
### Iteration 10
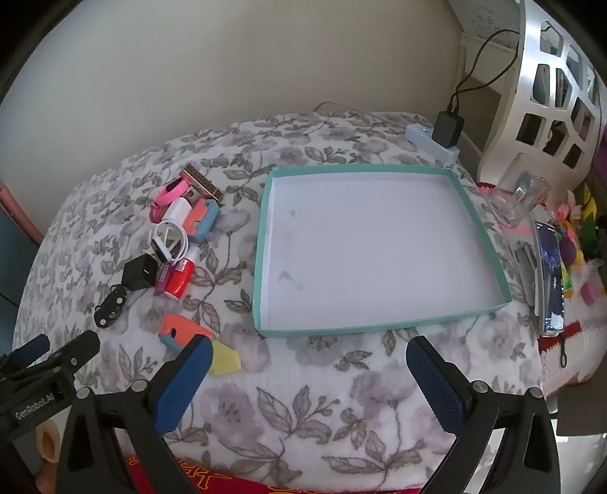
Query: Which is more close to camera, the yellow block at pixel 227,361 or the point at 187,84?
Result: the yellow block at pixel 227,361

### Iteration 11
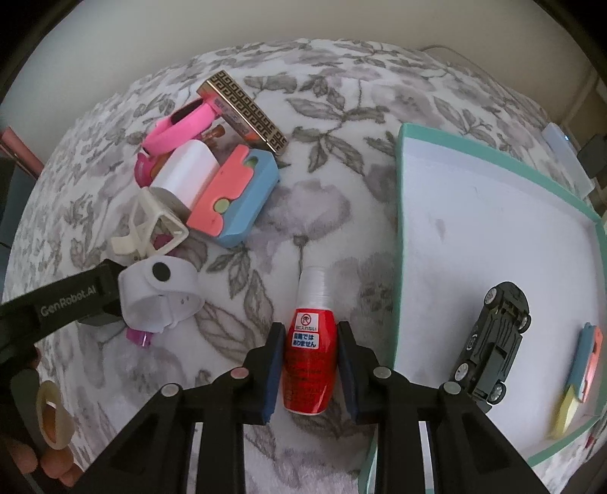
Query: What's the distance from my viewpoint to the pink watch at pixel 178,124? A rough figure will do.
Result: 12 cm
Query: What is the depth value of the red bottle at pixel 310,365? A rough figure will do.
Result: 10 cm

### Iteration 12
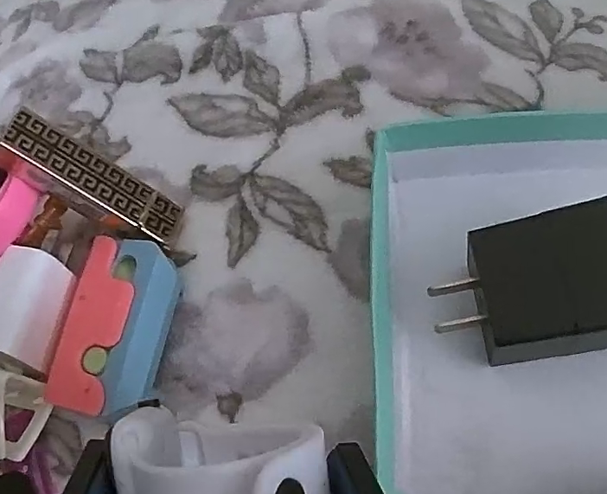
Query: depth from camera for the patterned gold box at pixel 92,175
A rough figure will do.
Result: 19 cm
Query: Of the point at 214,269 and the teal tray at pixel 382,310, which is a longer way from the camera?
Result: the point at 214,269
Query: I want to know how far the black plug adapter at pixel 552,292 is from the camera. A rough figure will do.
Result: 14 cm
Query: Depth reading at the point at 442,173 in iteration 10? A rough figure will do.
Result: 31 cm
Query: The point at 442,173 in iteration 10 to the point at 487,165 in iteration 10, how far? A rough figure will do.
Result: 13 cm
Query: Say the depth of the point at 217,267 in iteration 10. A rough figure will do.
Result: 28 cm
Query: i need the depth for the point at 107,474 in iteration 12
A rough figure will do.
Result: 9 cm
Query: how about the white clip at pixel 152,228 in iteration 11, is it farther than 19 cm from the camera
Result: nope
